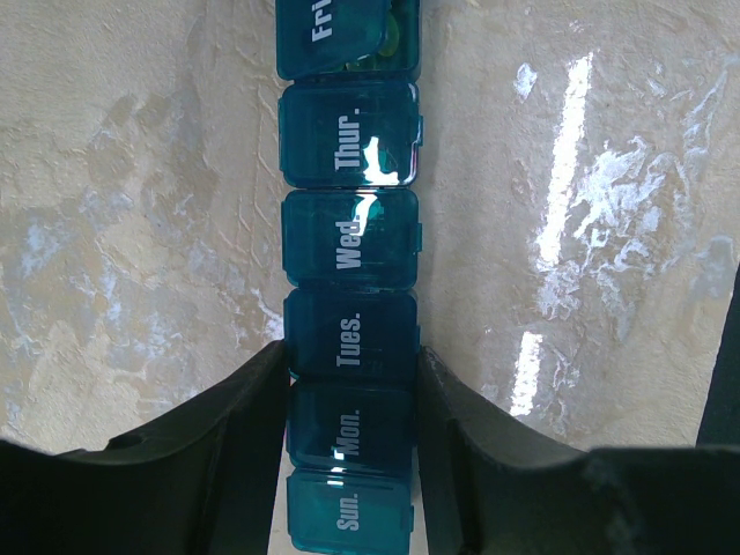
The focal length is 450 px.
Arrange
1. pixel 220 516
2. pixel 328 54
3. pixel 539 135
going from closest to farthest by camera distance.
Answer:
pixel 220 516 < pixel 328 54 < pixel 539 135

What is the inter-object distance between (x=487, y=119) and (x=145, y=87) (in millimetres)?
116

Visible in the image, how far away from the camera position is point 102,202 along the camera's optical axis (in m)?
0.162

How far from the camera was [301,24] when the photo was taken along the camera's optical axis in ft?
0.390

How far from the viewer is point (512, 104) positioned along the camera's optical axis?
0.138 meters

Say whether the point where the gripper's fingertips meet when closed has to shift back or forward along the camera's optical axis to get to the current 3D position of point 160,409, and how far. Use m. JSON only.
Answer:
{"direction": "forward", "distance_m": 0.023}

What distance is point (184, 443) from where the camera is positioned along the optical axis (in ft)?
0.227

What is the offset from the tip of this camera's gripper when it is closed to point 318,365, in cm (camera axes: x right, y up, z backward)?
(-0.9, -0.1, 1.5)

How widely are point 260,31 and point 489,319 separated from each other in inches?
4.74

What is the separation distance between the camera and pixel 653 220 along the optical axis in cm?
13.7

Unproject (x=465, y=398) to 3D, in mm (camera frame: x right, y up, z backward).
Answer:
(19, -25, -97)

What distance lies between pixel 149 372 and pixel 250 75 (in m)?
0.114

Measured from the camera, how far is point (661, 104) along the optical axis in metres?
0.132

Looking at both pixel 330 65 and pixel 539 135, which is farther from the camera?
pixel 539 135

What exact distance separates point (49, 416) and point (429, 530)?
161 millimetres

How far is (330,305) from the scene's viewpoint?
5.14 inches

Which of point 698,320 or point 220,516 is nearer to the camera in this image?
point 220,516

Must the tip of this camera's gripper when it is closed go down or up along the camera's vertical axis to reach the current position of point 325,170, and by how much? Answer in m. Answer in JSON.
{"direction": "up", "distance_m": 0.055}

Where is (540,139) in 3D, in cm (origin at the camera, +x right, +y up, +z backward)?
(5.0, 4.4, -13.8)

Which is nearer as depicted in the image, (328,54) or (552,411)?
(328,54)

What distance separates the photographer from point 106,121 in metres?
0.158

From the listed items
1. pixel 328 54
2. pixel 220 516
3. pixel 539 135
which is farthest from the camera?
pixel 539 135

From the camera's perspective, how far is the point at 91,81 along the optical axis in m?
0.156

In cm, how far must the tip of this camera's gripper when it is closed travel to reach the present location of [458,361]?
3.6

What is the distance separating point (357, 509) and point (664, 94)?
0.154m

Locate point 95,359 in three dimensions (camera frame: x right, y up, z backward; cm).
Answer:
(-10.9, -3.0, -17.2)

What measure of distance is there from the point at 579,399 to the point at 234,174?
13.9cm
